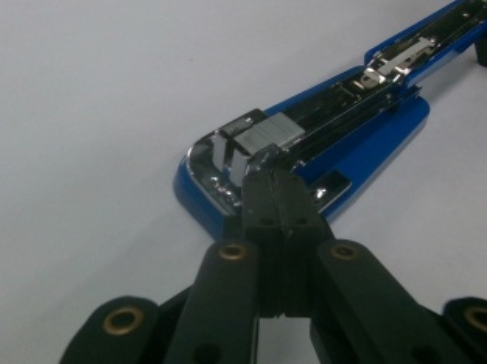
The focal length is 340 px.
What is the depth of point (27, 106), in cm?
15.9
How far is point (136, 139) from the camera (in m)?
0.154
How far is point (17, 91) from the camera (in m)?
0.165
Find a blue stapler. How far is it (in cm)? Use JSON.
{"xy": [329, 136], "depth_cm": 13.0}
